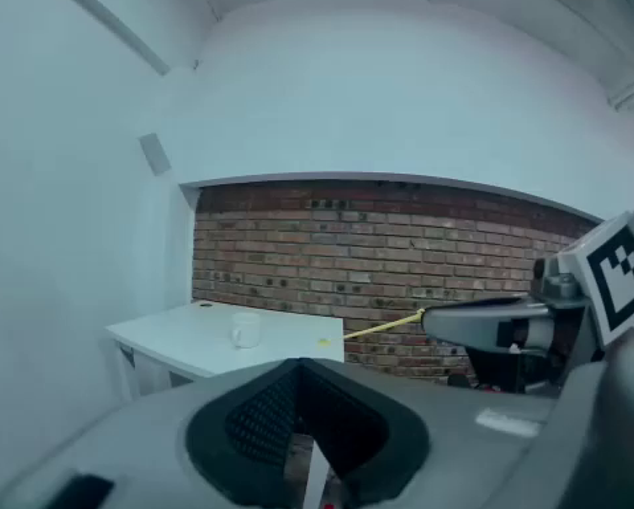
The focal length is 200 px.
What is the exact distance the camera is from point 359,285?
0.931 m

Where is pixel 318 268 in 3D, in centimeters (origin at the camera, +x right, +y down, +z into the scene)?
(0.7, 6.6, 95.4)

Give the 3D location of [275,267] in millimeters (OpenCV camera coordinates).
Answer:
(-203, 62, 973)

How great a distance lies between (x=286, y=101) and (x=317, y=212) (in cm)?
57.6

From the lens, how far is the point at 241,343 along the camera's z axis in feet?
1.717

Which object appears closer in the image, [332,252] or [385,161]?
[385,161]

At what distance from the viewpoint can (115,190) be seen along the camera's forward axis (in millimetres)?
632

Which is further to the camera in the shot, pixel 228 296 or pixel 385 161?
pixel 228 296

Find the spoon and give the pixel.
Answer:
[384, 326]

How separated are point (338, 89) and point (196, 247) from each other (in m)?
1.110

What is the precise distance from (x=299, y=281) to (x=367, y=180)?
59.0cm

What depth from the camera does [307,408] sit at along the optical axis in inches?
3.61

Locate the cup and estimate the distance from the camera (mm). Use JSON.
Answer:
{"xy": [248, 333], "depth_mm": 531}

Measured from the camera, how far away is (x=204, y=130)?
2.887 feet

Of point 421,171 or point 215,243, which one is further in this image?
point 215,243

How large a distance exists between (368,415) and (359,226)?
3.038ft

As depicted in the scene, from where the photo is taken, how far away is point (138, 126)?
688 mm

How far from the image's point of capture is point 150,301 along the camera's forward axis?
0.823 m

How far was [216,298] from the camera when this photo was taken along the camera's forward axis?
3.258 ft
